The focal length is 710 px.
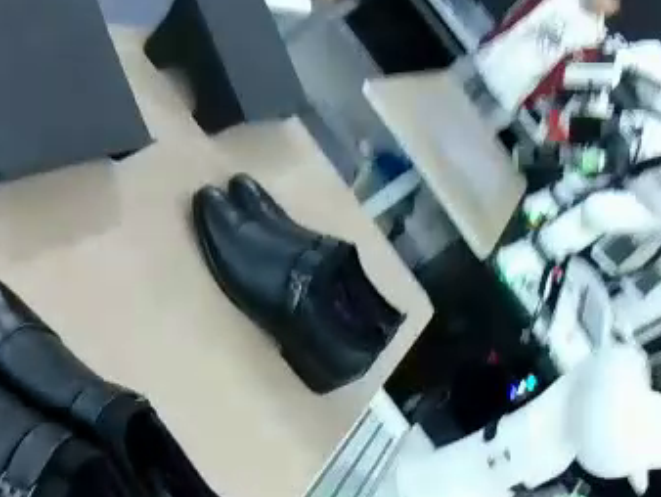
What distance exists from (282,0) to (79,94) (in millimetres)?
1042

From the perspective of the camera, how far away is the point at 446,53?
468.3 cm

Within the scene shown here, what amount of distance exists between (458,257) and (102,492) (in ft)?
5.613

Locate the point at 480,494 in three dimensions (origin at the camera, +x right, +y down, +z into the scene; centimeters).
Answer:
(21.4, 34.8, 95.4)

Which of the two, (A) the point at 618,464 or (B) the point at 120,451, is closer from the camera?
(B) the point at 120,451

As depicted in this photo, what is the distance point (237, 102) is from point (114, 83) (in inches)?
9.54

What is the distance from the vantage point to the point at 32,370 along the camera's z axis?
1.456ft

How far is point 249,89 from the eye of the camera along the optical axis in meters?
0.933

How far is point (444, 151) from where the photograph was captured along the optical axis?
7.333ft

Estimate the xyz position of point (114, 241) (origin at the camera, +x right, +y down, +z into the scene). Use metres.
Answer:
(-0.210, -0.009, 0.670)

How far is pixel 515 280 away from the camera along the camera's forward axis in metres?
2.020

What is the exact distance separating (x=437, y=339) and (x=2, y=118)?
1.770 metres

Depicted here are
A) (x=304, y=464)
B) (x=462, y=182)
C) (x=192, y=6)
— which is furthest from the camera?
(x=462, y=182)

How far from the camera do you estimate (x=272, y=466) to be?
0.657m

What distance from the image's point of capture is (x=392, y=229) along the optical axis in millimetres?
2478

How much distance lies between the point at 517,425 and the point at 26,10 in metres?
0.798

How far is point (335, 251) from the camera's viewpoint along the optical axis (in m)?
0.788

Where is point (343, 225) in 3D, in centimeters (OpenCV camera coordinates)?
(1.9, -3.4, 107.3)

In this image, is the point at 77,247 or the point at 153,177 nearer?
the point at 77,247

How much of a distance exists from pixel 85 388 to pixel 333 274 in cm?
37.6

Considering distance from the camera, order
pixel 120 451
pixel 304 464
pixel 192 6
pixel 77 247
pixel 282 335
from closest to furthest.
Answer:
pixel 120 451 → pixel 77 247 → pixel 304 464 → pixel 282 335 → pixel 192 6

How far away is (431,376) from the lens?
7.217ft

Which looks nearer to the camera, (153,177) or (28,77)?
(28,77)
